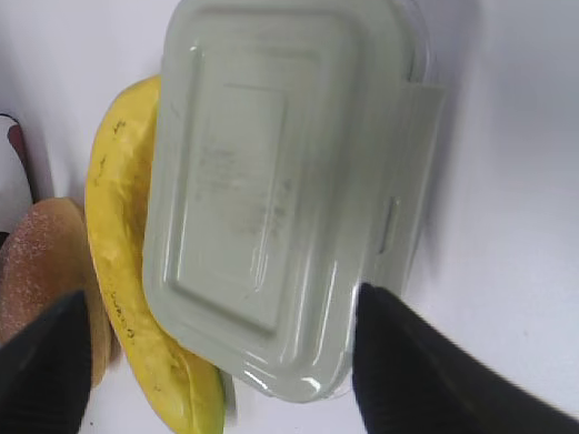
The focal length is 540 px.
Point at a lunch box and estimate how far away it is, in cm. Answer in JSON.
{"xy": [279, 178], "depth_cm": 17.7}
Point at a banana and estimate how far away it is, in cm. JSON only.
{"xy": [129, 266], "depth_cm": 27.5}
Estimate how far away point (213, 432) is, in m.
0.266
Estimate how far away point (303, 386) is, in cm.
18.2
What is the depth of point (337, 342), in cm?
17.2
